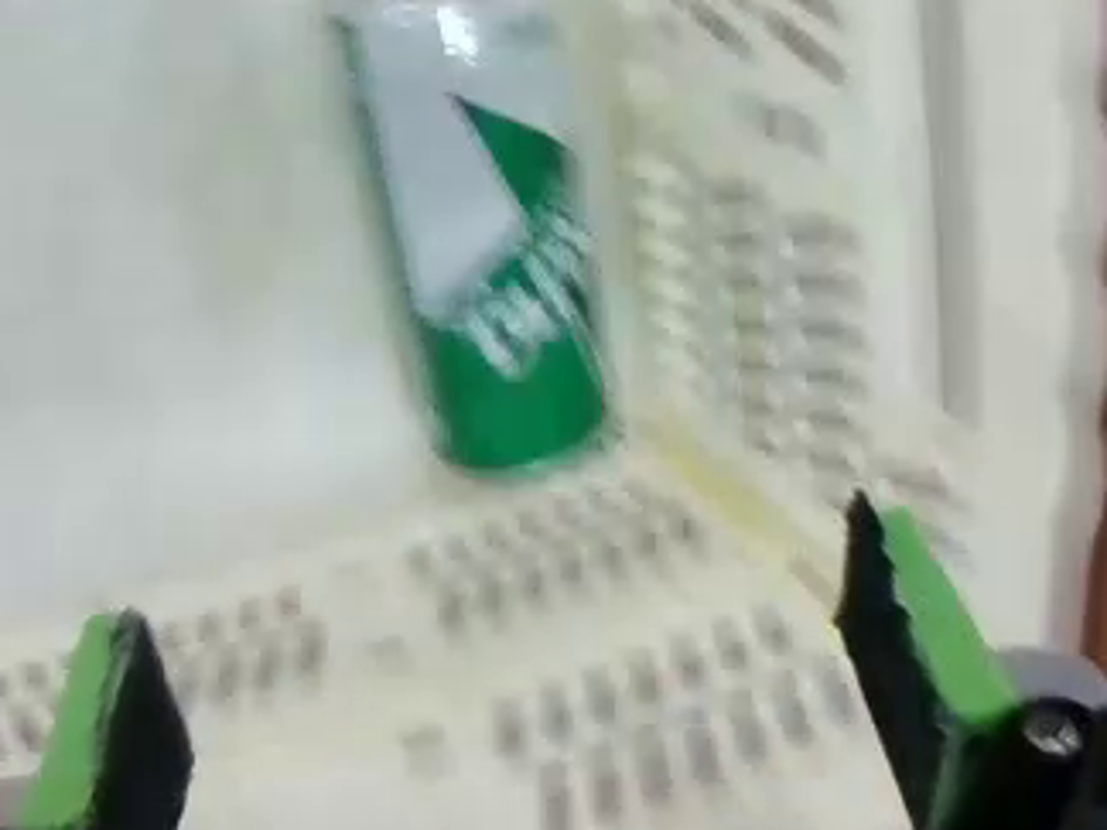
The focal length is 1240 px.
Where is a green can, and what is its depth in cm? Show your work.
Location: (449, 35)
Opposite edges: (386, 230), (580, 186)
Span in the image = sqrt((580 - 386)^2 + (230 - 186)^2) = 199 px
True span: about 5.3 cm
Depth = focal length * true span / span in the image = 1240 * 5.3 / 199 = 33.0 cm
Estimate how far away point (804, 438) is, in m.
0.286
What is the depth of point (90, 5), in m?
0.303
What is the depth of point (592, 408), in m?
0.353
